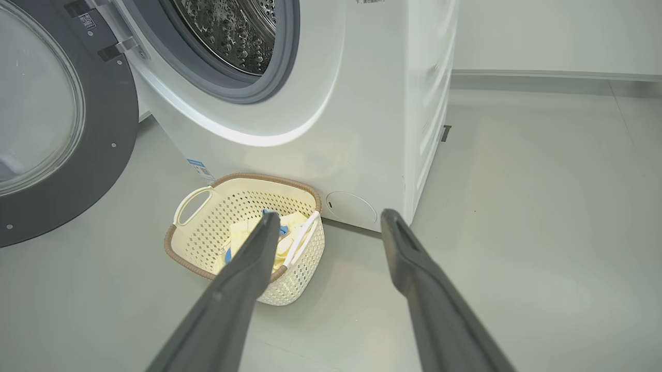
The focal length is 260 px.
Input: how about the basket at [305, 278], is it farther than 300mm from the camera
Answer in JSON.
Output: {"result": true}
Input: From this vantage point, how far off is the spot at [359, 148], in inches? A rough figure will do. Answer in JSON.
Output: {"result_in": 15}
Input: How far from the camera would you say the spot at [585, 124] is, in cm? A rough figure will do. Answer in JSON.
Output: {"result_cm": 64}
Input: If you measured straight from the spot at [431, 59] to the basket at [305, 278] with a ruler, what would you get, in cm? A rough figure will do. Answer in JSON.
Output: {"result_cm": 40}
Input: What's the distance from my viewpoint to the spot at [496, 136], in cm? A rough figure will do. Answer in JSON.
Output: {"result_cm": 68}
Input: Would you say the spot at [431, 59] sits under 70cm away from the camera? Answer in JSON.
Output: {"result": true}
